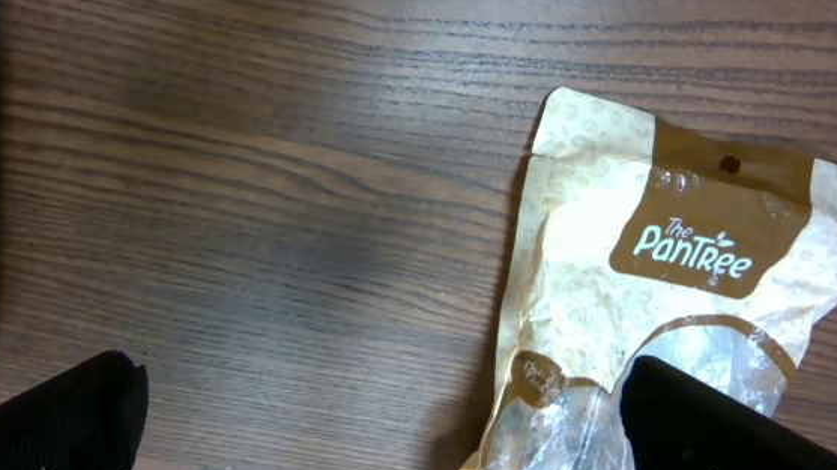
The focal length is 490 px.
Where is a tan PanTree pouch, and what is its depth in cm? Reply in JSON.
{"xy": [681, 265], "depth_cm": 19.6}
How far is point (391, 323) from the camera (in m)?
0.213
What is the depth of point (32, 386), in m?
0.215
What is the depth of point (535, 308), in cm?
19.1
